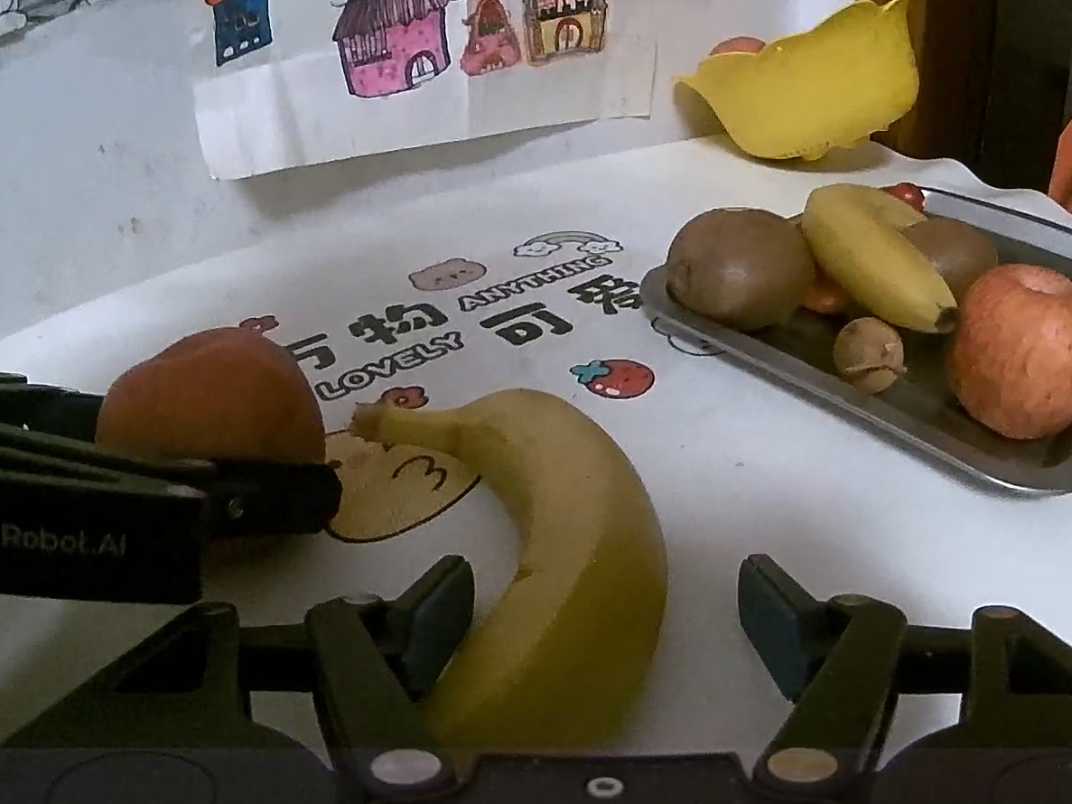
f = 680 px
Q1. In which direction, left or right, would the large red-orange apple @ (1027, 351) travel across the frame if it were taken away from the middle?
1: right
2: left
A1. 1: right

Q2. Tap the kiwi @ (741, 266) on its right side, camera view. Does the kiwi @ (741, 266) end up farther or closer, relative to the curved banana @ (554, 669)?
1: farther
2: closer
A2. 2: closer

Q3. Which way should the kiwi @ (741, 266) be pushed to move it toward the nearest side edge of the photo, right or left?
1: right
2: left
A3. 1: right

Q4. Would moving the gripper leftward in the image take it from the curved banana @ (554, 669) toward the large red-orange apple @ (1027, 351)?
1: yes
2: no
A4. 2: no

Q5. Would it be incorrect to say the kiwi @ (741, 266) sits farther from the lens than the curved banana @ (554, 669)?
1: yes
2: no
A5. 2: no

